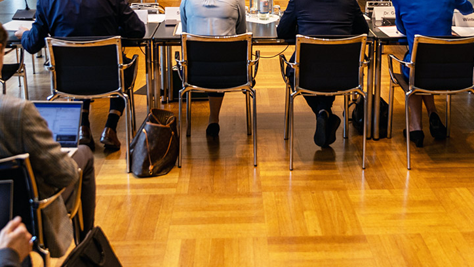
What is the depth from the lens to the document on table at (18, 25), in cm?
436.3
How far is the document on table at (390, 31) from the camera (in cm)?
437.9
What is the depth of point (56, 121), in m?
2.588
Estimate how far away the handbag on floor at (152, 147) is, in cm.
383.8
